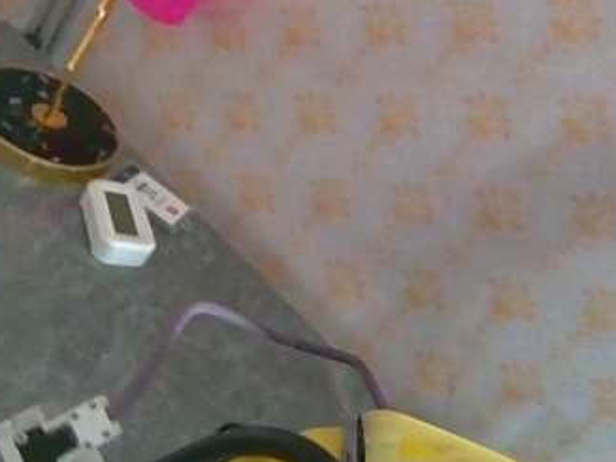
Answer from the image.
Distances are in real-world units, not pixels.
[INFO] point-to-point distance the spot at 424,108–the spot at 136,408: 390 millimeters
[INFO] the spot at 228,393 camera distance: 673 millimeters
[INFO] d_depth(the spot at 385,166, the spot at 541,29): 109 millimeters
